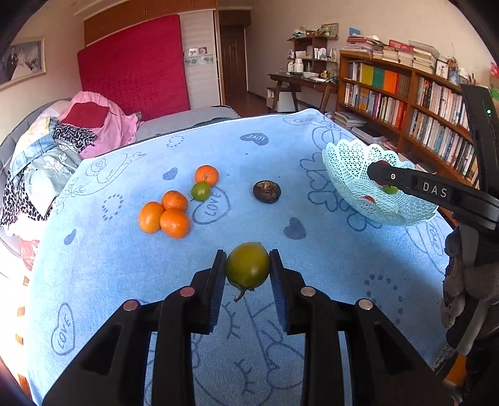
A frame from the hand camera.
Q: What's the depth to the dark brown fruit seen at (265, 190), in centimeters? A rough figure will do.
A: 28 cm.
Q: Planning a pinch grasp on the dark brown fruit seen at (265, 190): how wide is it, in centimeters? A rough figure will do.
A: 4 cm.
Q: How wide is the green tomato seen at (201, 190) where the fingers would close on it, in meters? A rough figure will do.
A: 0.03 m.
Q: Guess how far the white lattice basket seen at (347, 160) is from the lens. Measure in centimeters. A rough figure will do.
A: 32 cm.
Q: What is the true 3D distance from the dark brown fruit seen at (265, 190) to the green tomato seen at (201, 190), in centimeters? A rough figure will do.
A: 9 cm.
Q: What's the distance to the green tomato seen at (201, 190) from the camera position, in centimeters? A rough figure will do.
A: 28 cm.
